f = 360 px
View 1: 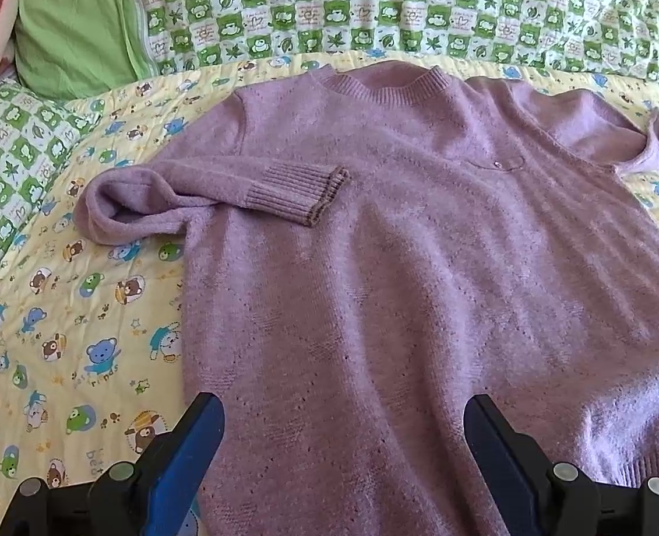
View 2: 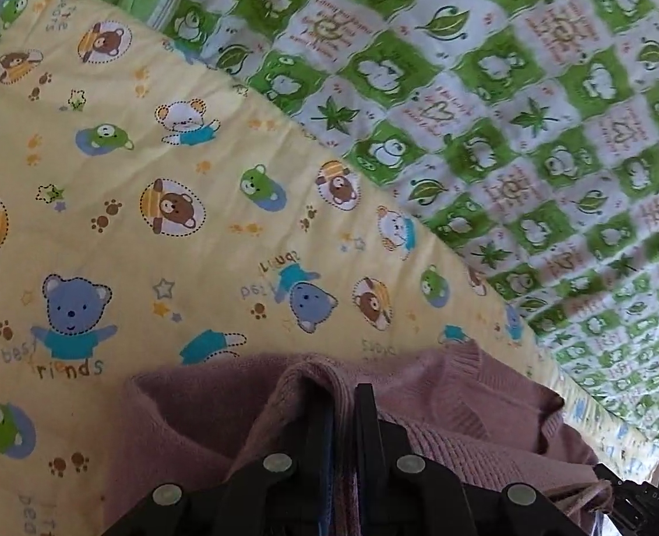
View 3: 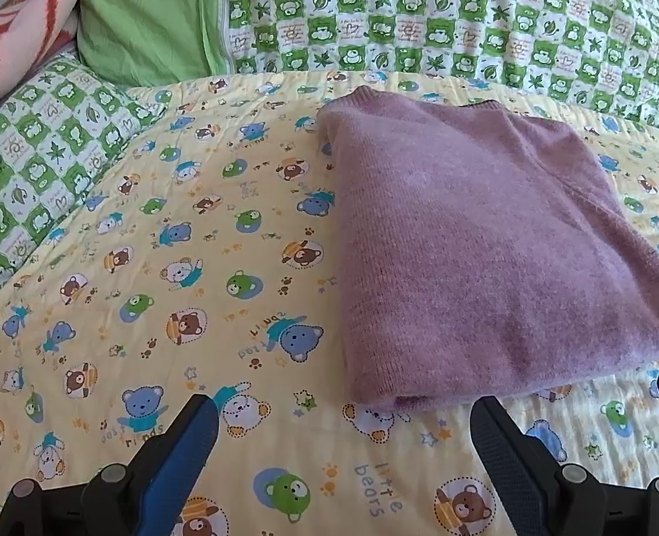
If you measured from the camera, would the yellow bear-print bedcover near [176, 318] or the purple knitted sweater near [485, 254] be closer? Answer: The purple knitted sweater
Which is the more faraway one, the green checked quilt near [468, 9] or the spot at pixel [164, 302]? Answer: The green checked quilt near [468, 9]
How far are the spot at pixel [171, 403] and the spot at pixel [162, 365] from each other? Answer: 3.3 centimeters
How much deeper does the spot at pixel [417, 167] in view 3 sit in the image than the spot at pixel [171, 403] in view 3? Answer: 3.9 centimeters
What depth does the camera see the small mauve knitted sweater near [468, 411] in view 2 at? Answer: 20.5 centimeters
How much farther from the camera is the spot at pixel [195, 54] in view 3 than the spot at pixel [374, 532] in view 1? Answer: 21.6 centimeters
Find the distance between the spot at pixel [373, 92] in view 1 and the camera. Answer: 40.2 centimeters
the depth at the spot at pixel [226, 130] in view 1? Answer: 38.3 centimeters
